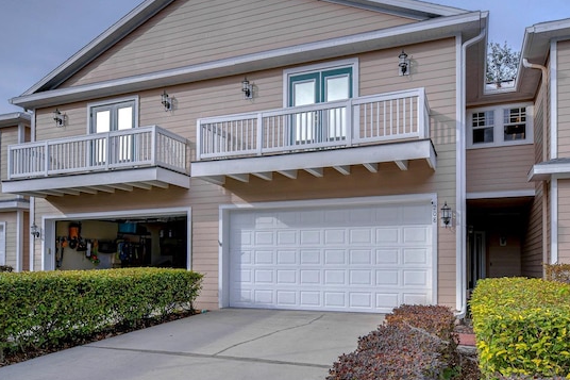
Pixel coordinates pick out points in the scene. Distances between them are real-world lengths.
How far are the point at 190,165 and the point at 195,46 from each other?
10.3ft

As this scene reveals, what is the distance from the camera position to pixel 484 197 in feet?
34.7

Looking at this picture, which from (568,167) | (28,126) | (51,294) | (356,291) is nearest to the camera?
(51,294)

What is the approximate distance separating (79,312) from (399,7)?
8151mm

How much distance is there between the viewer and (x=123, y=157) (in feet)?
33.4

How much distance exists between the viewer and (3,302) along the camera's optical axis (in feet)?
18.7

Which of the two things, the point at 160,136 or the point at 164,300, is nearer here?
the point at 164,300

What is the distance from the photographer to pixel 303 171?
936 cm

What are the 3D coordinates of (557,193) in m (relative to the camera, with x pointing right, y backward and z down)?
(4.99, -7.77, 0.06)

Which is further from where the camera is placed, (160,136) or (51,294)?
(160,136)

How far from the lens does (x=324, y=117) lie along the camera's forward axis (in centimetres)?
839

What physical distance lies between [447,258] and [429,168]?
1.75 m

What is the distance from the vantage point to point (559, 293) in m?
3.92

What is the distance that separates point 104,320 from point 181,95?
5860 mm

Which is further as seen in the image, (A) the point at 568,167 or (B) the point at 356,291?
(B) the point at 356,291

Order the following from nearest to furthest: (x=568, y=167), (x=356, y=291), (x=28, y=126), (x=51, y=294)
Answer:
1. (x=51, y=294)
2. (x=568, y=167)
3. (x=356, y=291)
4. (x=28, y=126)

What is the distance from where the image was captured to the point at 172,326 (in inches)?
311

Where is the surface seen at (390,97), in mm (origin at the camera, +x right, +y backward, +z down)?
(1937, -7929, -1689)

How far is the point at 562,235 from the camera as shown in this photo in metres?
7.64

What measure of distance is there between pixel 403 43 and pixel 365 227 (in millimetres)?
3832

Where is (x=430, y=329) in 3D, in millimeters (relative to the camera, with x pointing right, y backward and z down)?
(1346, -3954, 1291)

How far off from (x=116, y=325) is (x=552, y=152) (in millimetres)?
8409

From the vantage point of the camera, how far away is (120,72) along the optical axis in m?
11.9
